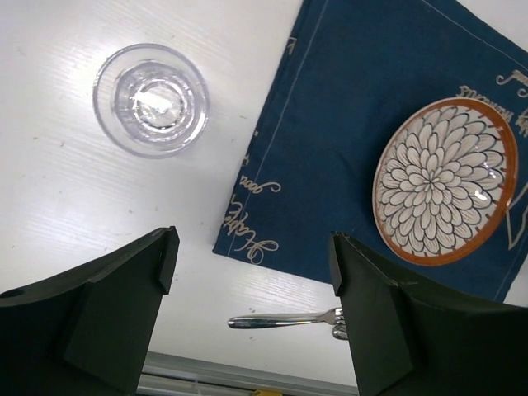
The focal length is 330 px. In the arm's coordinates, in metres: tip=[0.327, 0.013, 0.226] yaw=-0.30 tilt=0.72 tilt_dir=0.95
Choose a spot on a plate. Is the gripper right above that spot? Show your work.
Plate: at (446, 176)
Spot straight below the gripper: (207, 176)
Offset right in the picture ≈ 0.306 m
Offset up in the picture ≈ -0.007 m
Picture right, in the arm's axes = (cos(yaw), sin(yaw)) = (cos(-0.30), sin(-0.30)) = (0.955, -0.296)
Picture up, in the arm's axes = (-sin(yaw), cos(yaw)) = (0.296, 0.955)
Move = offset right × picture right + offset up × picture up = 0.306 × (0.955, -0.296) + (-0.007) × (0.296, 0.955) = (0.290, -0.097) m
Target = tip + move = (0.327, 0.013) + (0.290, -0.097) = (0.617, -0.084) m
Length of the move = √(0.290² + (-0.097)²) = 0.306 m
Lined up (within 0.02 m)? 0.306 ≥ 0.02, so no
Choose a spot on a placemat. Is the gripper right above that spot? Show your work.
Placemat: at (364, 63)
Spot straight below the gripper: (207, 176)
Offset right in the picture ≈ 0.176 m
Offset up in the picture ≈ 0.124 m
Picture right, in the arm's axes = (cos(yaw), sin(yaw)) = (cos(-0.30), sin(-0.30)) = (0.955, -0.296)
Picture up, in the arm's axes = (-sin(yaw), cos(yaw)) = (0.296, 0.955)
Move = offset right × picture right + offset up × picture up = 0.176 × (0.955, -0.296) + 0.124 × (0.296, 0.955) = (0.205, 0.066) m
Target = tip + move = (0.327, 0.013) + (0.205, 0.066) = (0.532, 0.079) m
Length of the move = √(0.205² + 0.066²) = 0.215 m
Lined up (within 0.02 m)? 0.215 ≥ 0.02, so no
